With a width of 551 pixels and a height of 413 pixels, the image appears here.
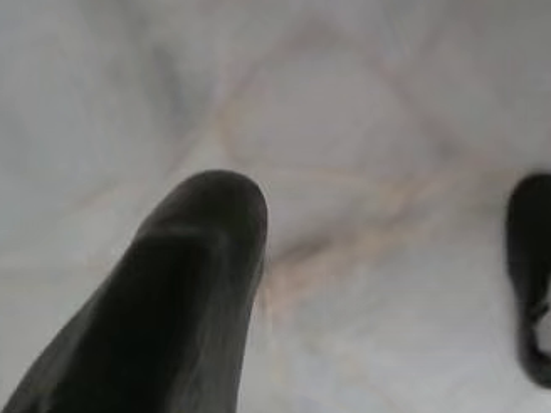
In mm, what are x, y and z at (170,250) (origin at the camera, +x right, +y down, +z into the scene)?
(-11, 5, 77)

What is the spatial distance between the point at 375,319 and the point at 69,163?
0.34m

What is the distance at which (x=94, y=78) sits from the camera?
0.71m

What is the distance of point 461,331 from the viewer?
65.2 centimetres

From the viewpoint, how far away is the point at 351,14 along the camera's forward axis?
64.1 cm

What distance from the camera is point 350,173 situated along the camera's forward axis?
66.1cm

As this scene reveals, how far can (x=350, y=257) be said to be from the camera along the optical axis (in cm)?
67.1

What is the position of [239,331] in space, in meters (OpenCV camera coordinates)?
(-0.004, 0.016, 0.089)

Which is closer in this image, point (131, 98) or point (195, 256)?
point (195, 256)

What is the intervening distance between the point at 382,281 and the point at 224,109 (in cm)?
22.9

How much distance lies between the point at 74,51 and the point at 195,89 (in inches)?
5.14

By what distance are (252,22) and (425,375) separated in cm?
38.4

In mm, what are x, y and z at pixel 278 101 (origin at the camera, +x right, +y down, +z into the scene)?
(2, -103, 669)

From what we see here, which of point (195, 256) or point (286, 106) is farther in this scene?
point (286, 106)

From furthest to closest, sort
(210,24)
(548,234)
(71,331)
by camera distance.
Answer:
(210,24)
(548,234)
(71,331)

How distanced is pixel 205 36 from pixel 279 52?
0.08m

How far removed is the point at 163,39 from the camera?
68.5cm

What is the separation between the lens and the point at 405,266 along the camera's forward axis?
65.8cm

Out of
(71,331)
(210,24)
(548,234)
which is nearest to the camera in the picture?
(71,331)

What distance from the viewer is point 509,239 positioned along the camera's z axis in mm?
628

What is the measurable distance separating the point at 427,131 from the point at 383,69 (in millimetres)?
73

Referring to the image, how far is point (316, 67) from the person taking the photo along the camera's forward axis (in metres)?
0.66
